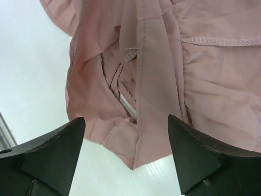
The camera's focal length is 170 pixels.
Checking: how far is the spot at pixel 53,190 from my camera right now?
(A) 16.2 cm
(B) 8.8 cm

(B) 8.8 cm

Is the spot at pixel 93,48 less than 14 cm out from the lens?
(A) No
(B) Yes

(A) No

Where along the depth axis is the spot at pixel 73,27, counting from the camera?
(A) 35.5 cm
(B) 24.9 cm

(B) 24.9 cm

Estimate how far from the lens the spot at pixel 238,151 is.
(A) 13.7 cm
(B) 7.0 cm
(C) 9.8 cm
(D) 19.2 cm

(B) 7.0 cm

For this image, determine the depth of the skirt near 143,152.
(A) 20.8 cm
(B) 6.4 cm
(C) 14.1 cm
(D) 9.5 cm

(A) 20.8 cm

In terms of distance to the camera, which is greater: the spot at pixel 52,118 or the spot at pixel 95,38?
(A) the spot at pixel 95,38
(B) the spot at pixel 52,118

(B) the spot at pixel 52,118

